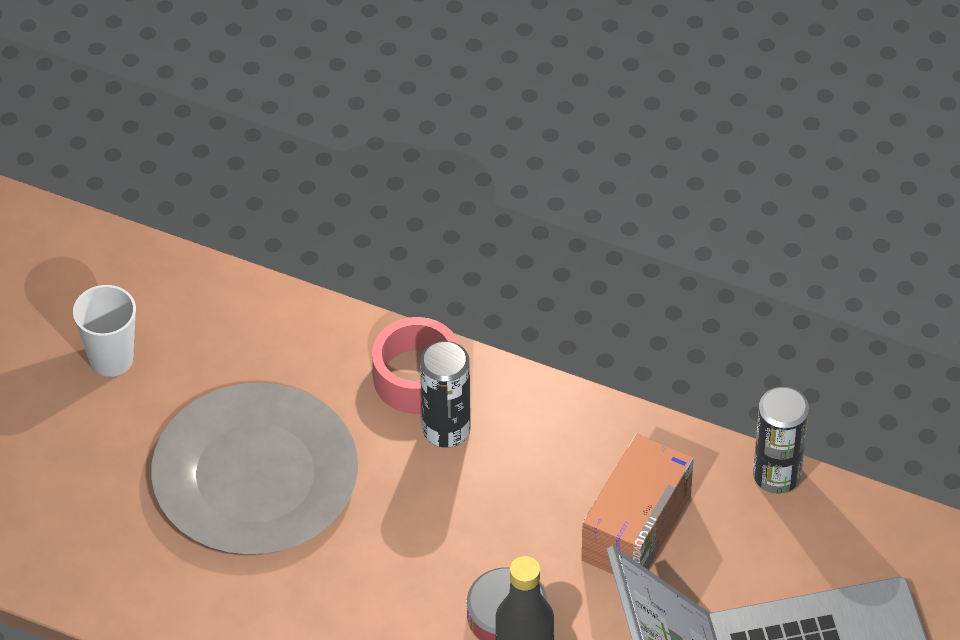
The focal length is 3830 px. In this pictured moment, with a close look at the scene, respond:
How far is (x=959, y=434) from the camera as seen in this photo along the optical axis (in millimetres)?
5291

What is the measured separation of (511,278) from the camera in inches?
214.77

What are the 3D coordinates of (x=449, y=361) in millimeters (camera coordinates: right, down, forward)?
(-33, 44, 4100)

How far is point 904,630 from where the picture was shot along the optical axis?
404.0 centimetres

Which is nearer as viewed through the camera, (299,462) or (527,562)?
(527,562)

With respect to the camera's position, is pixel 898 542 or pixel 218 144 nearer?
pixel 898 542

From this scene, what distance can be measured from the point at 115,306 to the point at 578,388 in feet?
1.706

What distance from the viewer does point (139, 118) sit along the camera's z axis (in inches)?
221.79

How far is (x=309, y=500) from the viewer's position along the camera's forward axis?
4.149 metres

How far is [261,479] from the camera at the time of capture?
4.169m

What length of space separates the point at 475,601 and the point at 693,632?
0.771 feet

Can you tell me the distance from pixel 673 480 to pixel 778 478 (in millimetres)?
127

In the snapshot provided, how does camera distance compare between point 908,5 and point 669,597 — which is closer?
point 669,597

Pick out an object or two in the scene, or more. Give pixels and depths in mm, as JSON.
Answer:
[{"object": "can", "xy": [445, 394], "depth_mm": 4110}, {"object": "cup", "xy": [107, 328], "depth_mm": 4263}]

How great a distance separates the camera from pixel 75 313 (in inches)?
165.10

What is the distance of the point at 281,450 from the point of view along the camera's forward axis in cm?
419.1

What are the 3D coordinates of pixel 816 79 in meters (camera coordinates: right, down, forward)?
(0.498, -0.356, 5.669)

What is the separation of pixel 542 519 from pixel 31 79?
5.897 feet
